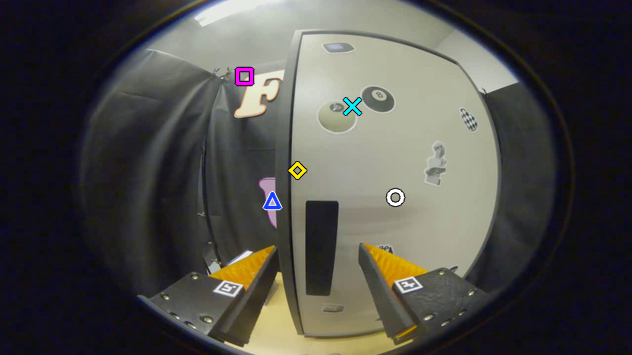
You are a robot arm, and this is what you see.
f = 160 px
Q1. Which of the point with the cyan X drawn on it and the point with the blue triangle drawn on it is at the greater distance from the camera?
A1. It's the point with the blue triangle drawn on it.

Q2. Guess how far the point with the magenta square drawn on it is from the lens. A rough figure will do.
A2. Looks like 61 centimeters.

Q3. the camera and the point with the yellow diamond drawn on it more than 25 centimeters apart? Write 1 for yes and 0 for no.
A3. 0

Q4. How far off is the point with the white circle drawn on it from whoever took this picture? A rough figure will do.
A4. The camera is 17 centimeters from the point with the white circle drawn on it.

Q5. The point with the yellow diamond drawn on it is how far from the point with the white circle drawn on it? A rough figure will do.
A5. Straight line: 11 centimeters.

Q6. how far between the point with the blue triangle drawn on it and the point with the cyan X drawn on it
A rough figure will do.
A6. Somewhere around 56 centimeters.

